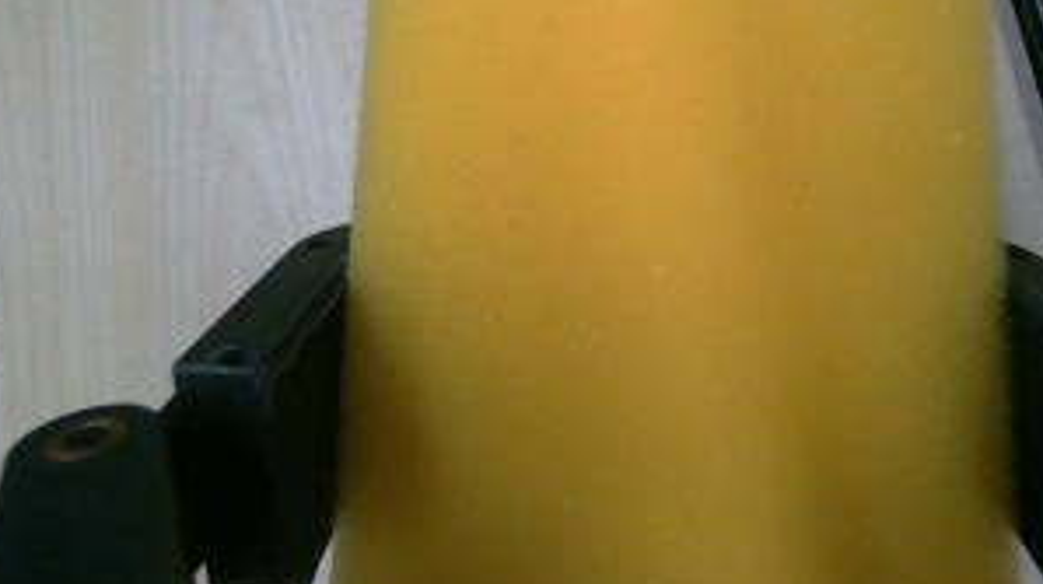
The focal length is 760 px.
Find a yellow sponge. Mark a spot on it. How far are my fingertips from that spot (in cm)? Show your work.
Where the fingertips would meet: pixel (636, 253), depth ≈ 11.2 cm
Yellow sponge: pixel (677, 393), depth ≈ 6.6 cm
Forward = object depth - fingertip depth = 6.6 - 11.2 = -4.6 cm
Right of the fingertips ≈ 0.0 cm
Down from the fingertips ≈ 1.0 cm
Total distance = √(forward² + right² + down²) = √((-4.6)² + 0.0² + 1.0²) = 4.7 cm
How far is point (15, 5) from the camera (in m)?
0.200
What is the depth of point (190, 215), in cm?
18.7
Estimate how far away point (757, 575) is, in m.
0.065
